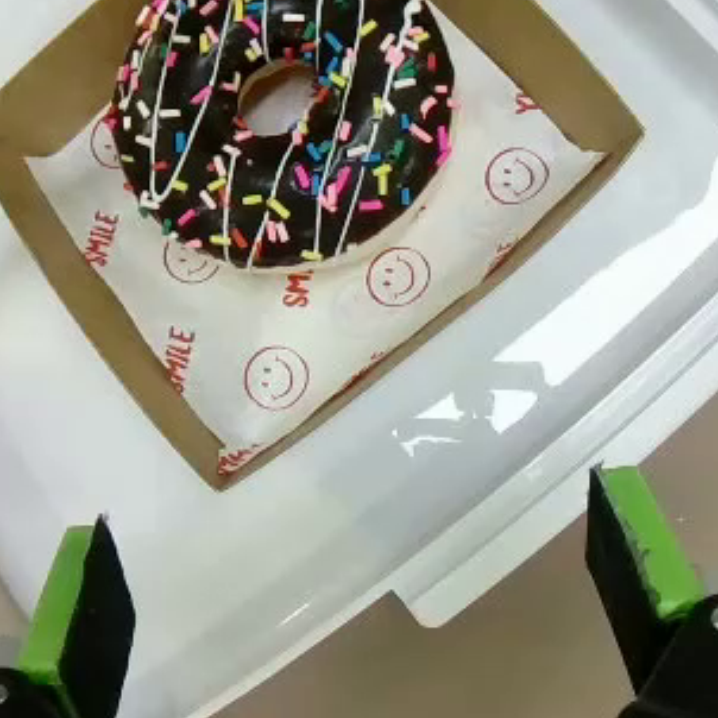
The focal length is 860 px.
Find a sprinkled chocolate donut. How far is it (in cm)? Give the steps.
Pixel: (291, 198)
Edges: (115, 102), (452, 102)
Span in pixels = 452 - 115 = 337 px
True span ≈ 8.9 cm
Depth = focal length · true span / span in pixels = 860 · 8.9 / 337 = 22.7 cm
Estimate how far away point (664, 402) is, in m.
0.205
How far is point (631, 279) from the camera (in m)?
0.227
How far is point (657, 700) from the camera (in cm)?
7.7
